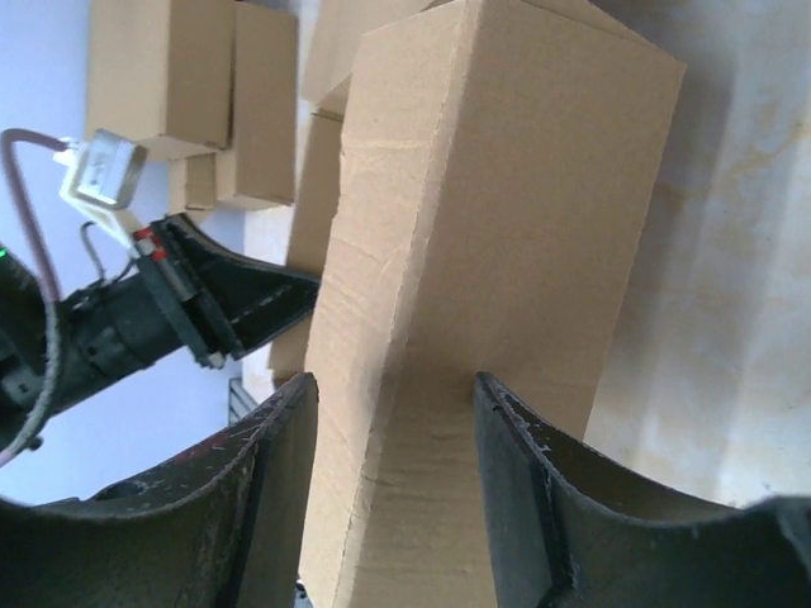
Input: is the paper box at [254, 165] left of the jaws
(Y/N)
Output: Y
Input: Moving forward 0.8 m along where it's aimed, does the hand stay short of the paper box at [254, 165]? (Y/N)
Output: N
